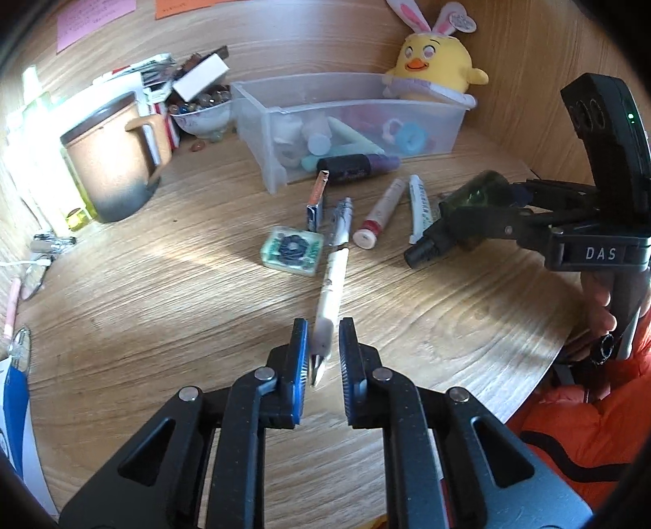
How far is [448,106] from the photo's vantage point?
21.5cm

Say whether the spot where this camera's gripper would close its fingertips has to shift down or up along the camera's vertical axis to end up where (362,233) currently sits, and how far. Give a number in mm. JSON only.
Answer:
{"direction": "up", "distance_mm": 55}

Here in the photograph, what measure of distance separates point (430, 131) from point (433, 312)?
21.2cm

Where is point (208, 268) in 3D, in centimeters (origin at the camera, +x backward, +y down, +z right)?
(-16.0, 0.3, -8.1)

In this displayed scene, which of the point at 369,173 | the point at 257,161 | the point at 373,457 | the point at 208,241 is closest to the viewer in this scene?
the point at 373,457

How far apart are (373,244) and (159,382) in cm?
16.4

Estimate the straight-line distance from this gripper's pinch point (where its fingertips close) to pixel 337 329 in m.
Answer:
0.008

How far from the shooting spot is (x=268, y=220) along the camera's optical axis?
7.49 inches

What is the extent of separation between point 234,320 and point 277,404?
0.08 metres

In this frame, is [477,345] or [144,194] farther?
[144,194]

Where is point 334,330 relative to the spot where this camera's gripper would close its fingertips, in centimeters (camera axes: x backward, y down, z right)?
(0.0, 0.1, 0.5)

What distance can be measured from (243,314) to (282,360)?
0.200 feet

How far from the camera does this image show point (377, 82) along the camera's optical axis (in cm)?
31.3

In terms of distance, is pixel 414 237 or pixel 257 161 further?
pixel 257 161

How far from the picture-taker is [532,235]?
0.305 ft

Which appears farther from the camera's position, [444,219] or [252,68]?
[252,68]

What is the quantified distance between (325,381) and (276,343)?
0.03 metres

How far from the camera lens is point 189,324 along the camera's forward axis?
134mm

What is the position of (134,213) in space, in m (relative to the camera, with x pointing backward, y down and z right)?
(-0.195, -0.051, -0.193)

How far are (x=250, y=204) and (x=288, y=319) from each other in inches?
4.38

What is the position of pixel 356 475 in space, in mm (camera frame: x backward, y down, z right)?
(-87, 101, 15)

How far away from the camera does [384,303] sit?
148 millimetres

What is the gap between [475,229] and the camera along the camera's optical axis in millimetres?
125

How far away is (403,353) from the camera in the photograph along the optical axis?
12.8cm

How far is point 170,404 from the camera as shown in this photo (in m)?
0.06

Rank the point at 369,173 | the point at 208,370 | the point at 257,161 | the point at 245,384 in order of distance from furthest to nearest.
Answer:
the point at 257,161 > the point at 369,173 > the point at 208,370 > the point at 245,384

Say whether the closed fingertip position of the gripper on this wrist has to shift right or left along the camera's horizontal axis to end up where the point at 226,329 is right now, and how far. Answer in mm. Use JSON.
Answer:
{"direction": "left", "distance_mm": 58}
